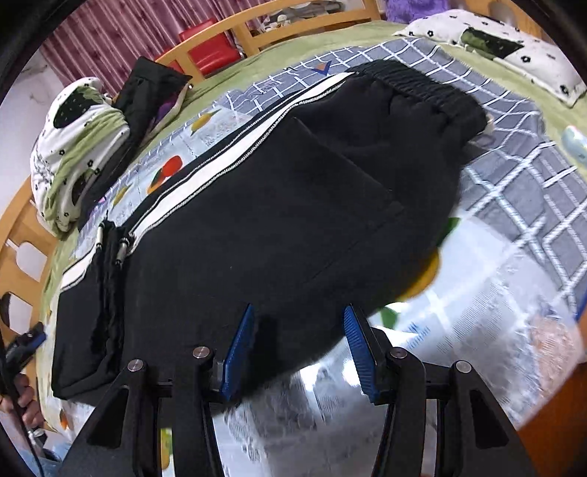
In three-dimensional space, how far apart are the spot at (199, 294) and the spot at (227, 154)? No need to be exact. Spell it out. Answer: Sixteen centimetres
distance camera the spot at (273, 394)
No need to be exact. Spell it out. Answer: Eleven centimetres
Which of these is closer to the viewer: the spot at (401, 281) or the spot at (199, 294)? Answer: The spot at (401, 281)
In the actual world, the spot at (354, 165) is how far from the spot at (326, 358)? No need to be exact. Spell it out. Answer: Thirteen centimetres
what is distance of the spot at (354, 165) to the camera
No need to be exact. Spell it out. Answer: Fifteen centimetres
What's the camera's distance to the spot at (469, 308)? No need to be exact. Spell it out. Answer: Nine centimetres
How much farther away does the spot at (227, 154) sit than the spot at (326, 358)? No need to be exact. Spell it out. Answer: Thirteen centimetres
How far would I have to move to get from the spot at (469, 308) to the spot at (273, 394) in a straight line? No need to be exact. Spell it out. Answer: Twelve centimetres
